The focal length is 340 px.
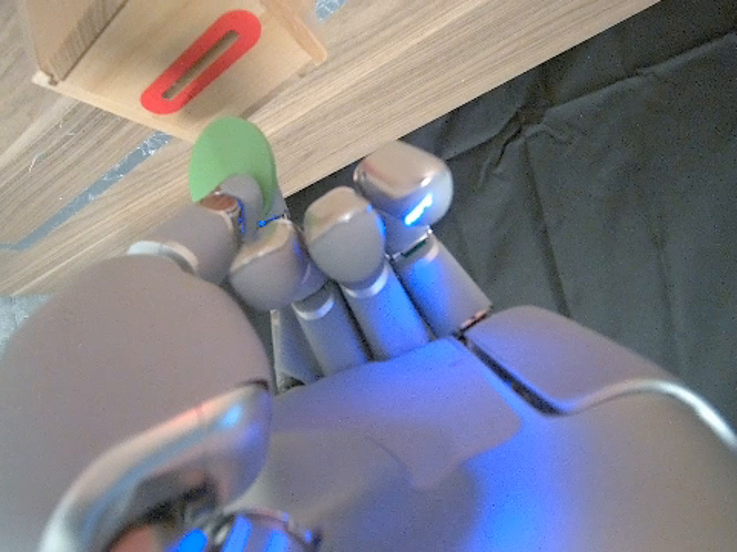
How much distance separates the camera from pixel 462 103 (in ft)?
1.559

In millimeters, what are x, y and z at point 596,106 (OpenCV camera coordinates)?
(271, -188, 465)

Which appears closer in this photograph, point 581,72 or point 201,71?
point 201,71

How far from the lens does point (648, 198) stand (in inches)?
18.06

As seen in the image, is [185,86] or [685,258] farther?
[685,258]

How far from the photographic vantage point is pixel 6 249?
366mm

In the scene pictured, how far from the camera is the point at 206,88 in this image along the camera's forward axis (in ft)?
0.500

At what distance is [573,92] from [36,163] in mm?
588

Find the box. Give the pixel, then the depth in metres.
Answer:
(168, 55), 0.129 metres

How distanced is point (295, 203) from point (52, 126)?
0.340m

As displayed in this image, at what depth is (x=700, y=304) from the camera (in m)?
0.453

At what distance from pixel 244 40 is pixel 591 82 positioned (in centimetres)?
47.1

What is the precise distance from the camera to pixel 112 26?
0.356ft

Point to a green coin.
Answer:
(226, 161)

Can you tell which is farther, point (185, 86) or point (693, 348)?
point (693, 348)

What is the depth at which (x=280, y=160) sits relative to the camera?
0.421 meters

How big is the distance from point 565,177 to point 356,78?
0.298 m

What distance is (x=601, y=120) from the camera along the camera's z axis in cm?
46.5

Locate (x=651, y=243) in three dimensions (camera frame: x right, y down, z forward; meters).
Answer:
(0.329, -0.035, 0.460)
